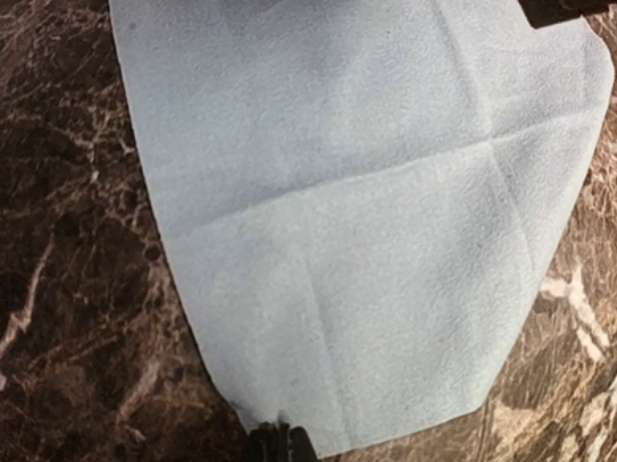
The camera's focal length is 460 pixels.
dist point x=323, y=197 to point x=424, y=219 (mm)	25
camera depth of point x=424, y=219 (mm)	105
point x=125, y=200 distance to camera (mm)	93
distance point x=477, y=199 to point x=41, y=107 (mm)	107
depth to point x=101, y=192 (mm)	93
